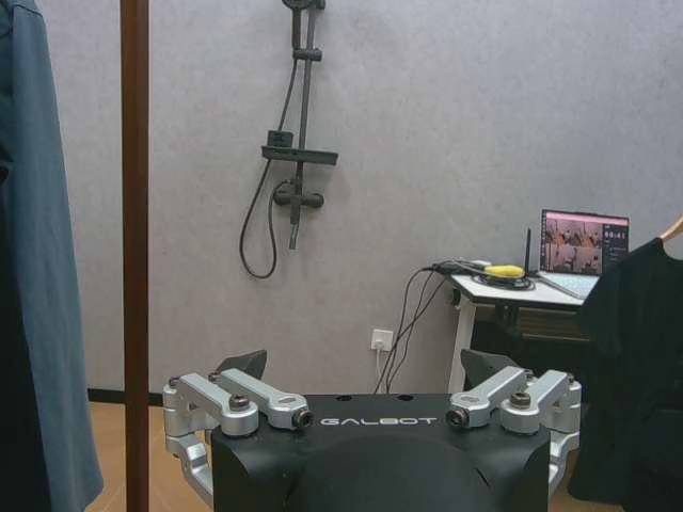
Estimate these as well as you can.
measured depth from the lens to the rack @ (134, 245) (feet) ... 3
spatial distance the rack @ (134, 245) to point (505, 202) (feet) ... 4
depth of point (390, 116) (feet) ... 5
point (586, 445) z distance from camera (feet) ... 3
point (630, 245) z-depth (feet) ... 6
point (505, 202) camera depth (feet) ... 6
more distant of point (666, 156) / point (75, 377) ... point (666, 156)
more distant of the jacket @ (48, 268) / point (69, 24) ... point (69, 24)
